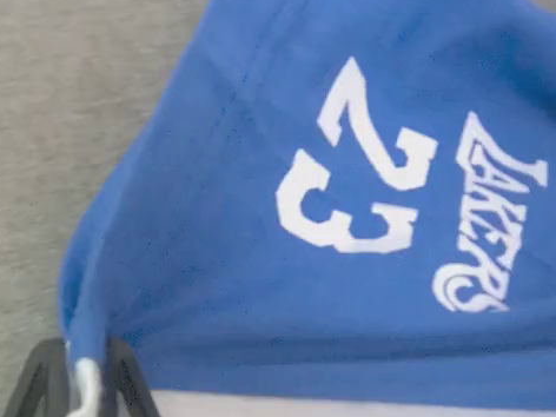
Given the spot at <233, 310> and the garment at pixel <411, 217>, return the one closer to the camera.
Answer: spot at <233, 310>
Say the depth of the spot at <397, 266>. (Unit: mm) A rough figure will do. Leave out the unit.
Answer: 125
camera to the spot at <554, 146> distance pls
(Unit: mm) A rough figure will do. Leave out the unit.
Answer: 157
